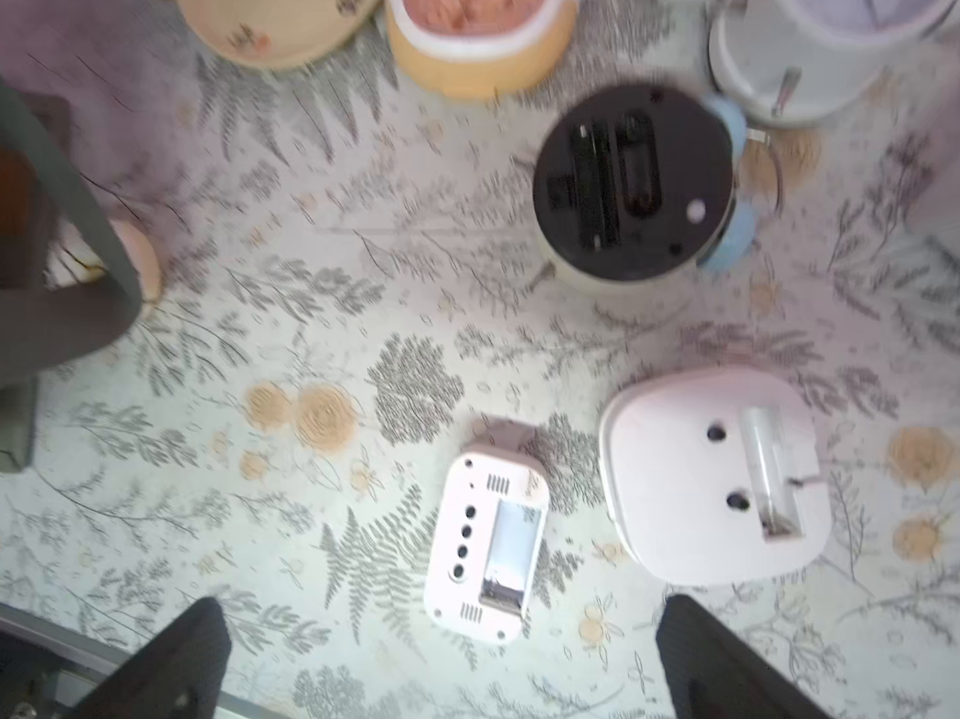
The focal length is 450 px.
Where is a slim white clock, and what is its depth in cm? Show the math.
Location: (486, 547)
Endpoints: (434, 533), (538, 555)
Apparent size = √((538 - 434)² + (555 - 533)²) = 106 px
True size ≈ 5.7 cm
Distance = focal length · true size / apparent size = 450 · 5.7 / 106 = 24.2 cm
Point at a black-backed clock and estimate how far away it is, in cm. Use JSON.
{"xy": [631, 188], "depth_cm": 20.1}
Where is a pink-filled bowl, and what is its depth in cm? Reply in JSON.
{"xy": [477, 36], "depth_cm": 23.1}
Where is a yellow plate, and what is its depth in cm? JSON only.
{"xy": [269, 14], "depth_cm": 28.5}
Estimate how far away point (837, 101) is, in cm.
21.7
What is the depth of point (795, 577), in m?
0.237
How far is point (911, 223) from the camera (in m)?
0.224
